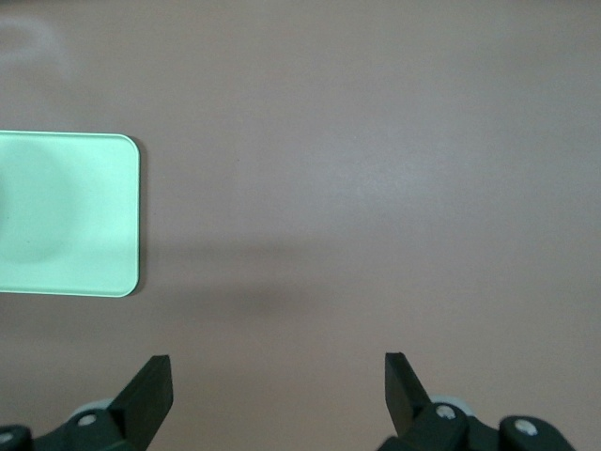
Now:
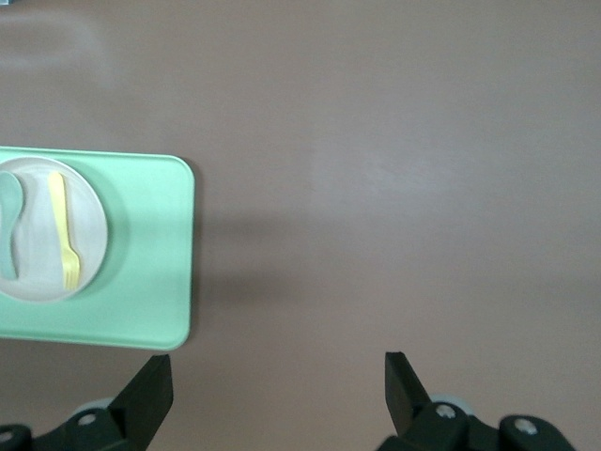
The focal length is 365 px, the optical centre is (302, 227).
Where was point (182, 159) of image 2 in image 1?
[130, 137]
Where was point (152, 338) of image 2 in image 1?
[106, 289]
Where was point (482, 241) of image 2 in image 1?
[377, 201]
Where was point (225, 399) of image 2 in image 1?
[169, 340]
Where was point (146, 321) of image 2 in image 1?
[101, 275]
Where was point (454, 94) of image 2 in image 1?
[350, 80]
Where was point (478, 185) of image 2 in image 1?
[372, 154]
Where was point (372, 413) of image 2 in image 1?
[292, 349]
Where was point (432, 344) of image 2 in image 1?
[339, 288]
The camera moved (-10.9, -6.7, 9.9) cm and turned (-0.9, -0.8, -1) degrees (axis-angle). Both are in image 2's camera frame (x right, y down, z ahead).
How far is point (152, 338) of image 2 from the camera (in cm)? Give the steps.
Same point in image 1: (106, 289)
Lens distortion: small
With the camera's turn undone = (106, 289) rotated by (0.9, 0.8, 1) degrees = (112, 279)
Shift in y = 279 - 338 = -59 px
Pixels from centre = 279 - 227 = 52 px
Depth = (focal length × move down - pixels from centre × move ahead) / shift = (365 × (-6.7) - 52 × 9.9) / (-59) = (-2445.5 - 514.8) / (-59) = -2960.3 / (-59) = 50.2 cm
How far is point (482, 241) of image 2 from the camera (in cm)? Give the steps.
Same point in image 1: (377, 201)
Lens distortion: small
With the camera's turn undone = (377, 201) rotated by (0.9, 0.8, 1) degrees = (383, 197)
Shift in x = 383 - 482 = -99 px
Pixels from centre = 383 - 302 = 81 px
Depth = (focal length × move right - pixels from centre × move ahead) / shift = (365 × (-10.9) - 81 × 9.9) / (-99) = (-3978.5 - 801.9) / (-99) = -4780.4 / (-99) = 48.3 cm
